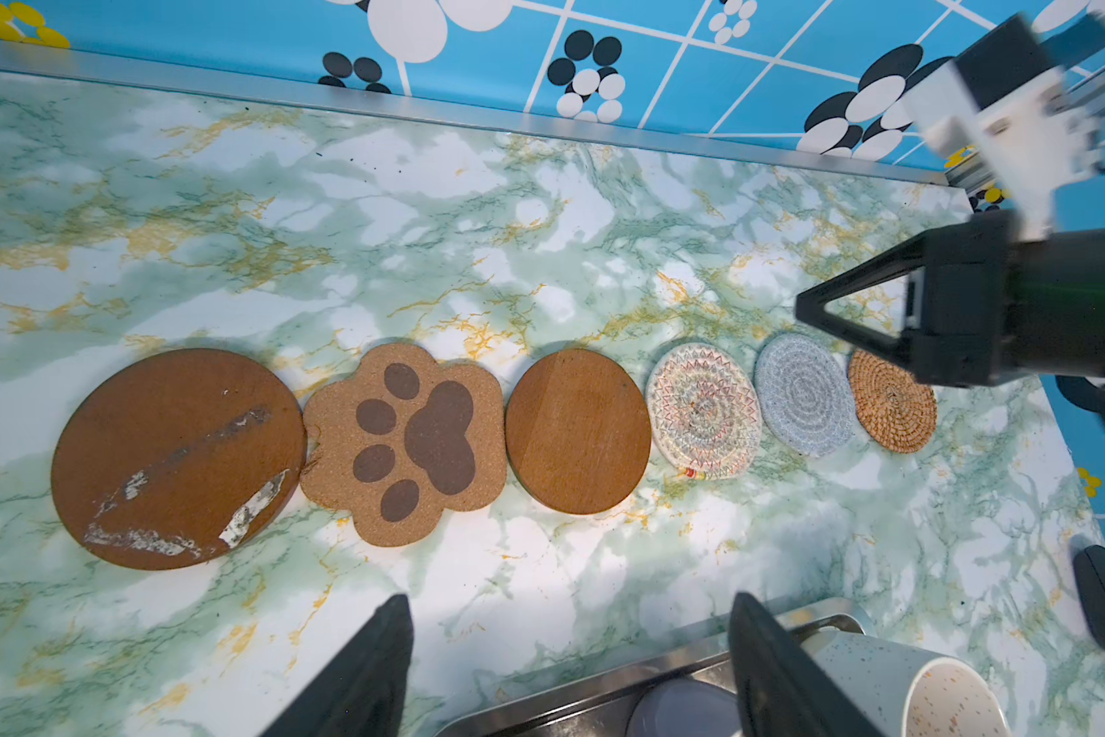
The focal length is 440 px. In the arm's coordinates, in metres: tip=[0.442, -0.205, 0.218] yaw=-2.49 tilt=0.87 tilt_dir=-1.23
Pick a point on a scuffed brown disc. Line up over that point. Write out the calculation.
Scuffed brown disc: at (179, 458)
Going straight down, the gripper lands at: (453, 565)
Offset right in the picture ~ -0.152 m
Offset up in the picture ~ 0.054 m
Picture right, in the arm's axes = (cos(yaw), sin(yaw)) = (cos(-2.49), sin(-2.49)) = (-0.795, -0.606)
Picture up, in the arm's axes = (-sin(yaw), cos(yaw)) = (0.606, -0.795)
Move = offset right * picture right + offset up * picture up = -0.152 * (-0.795, -0.606) + 0.054 * (0.606, -0.795) = (0.154, 0.049) m
New position = tip + move = (0.442, -0.205) + (0.154, 0.049) = (0.596, -0.156) m
Length of the move = sqrt(0.154**2 + 0.049**2) = 0.162 m
Lined up before the move (within 0.02 m)? 0.162 >= 0.02, so no
